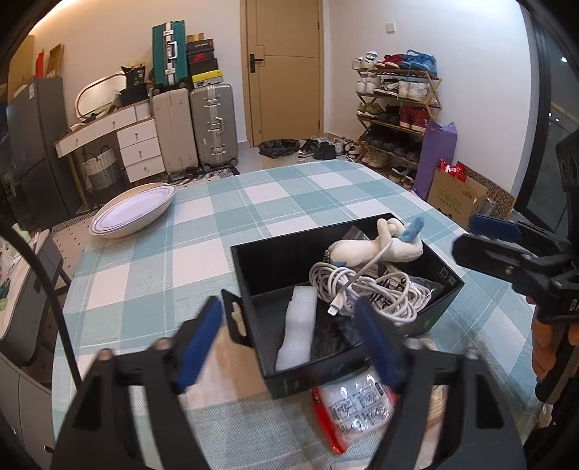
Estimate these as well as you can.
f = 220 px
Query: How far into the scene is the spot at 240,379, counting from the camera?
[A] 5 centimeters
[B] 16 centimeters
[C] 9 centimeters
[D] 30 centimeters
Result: B
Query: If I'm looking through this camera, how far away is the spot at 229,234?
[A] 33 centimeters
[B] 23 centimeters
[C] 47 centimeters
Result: A
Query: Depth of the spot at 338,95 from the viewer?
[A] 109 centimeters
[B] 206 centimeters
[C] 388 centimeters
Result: B
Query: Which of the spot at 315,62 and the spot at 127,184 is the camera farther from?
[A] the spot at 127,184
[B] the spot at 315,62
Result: B
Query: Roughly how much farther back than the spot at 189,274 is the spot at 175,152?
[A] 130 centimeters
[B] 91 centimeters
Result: A
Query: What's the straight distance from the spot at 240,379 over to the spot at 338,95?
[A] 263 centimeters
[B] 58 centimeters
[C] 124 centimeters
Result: A
